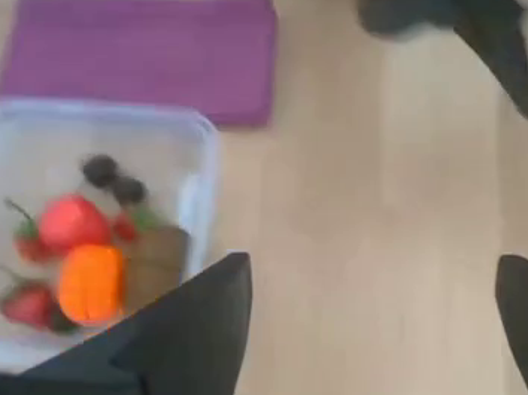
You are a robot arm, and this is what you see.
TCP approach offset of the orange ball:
7.0 inches
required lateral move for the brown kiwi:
Left
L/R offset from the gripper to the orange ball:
Left 6.3 inches
